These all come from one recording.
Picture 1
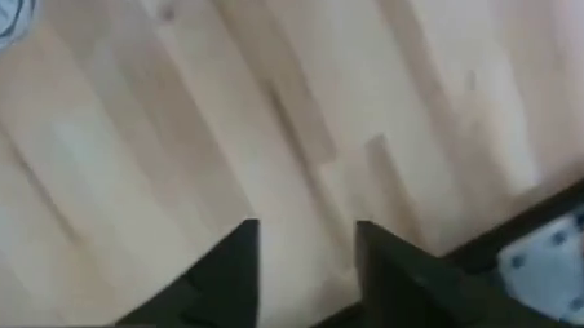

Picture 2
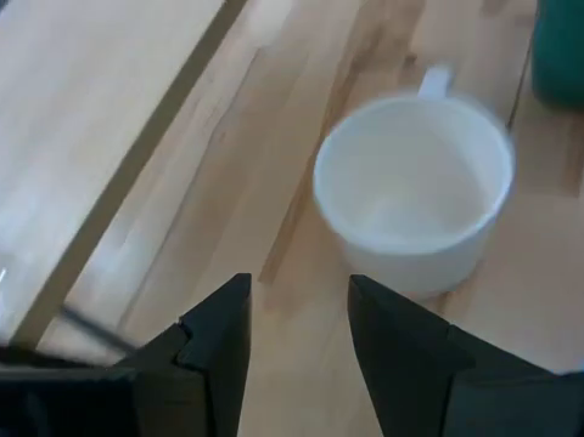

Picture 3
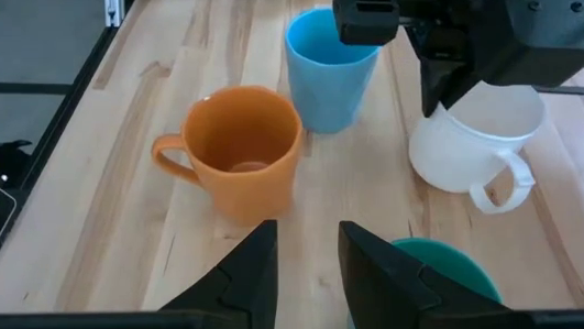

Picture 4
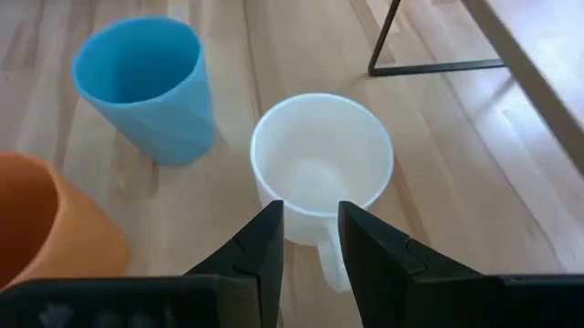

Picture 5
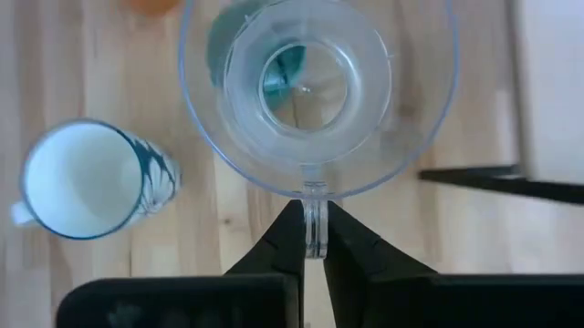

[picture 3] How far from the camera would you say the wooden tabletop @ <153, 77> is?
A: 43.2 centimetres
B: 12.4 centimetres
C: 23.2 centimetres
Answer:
A
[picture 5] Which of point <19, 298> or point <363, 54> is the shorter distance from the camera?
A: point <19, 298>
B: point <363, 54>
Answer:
B
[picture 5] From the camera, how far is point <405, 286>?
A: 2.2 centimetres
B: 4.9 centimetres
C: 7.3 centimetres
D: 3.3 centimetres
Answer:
B
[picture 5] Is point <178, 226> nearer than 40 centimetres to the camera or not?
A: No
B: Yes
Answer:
B
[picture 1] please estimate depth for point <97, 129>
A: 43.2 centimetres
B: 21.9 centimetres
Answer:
B
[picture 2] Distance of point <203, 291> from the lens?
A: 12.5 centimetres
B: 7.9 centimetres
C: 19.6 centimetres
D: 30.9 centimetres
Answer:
D
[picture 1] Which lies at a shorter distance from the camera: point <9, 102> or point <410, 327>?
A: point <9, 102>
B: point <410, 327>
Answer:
B
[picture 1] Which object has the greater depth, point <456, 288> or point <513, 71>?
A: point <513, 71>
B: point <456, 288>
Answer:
A
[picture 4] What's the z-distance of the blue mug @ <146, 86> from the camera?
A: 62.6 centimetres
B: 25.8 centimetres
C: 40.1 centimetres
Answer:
B
